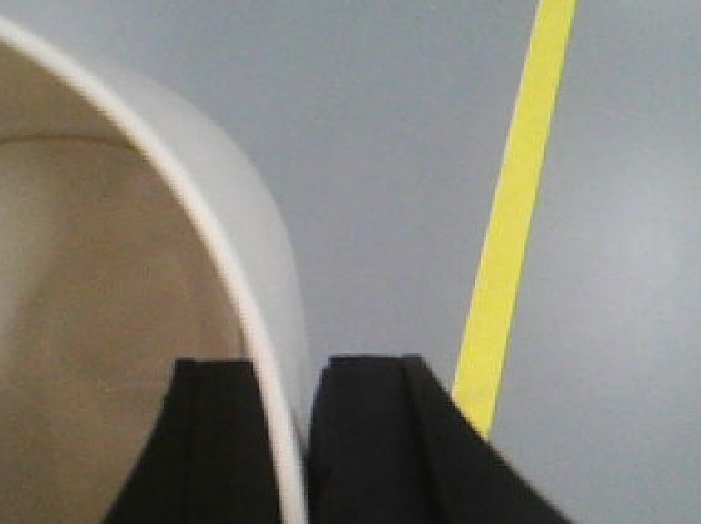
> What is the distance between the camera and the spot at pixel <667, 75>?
~1.42 metres.
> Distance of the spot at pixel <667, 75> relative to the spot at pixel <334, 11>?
~0.53 metres.
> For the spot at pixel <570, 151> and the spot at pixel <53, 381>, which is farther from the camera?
The spot at pixel <570, 151>.
